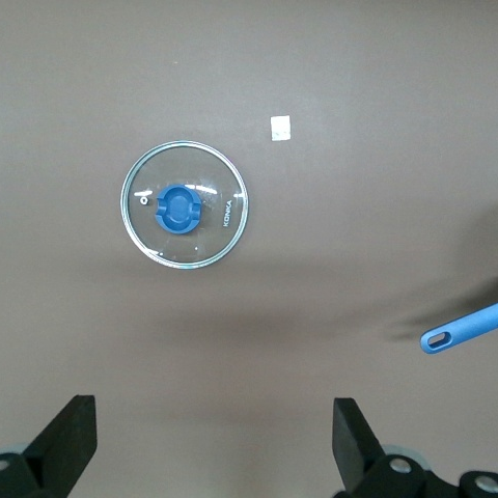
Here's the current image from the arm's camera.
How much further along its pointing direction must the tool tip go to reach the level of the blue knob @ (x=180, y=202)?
0.347 meters forward.
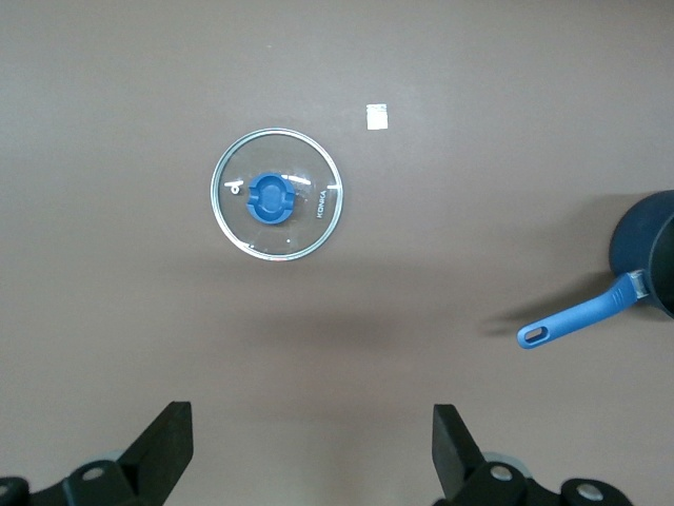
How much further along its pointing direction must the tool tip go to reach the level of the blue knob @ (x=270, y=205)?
0.340 meters forward.
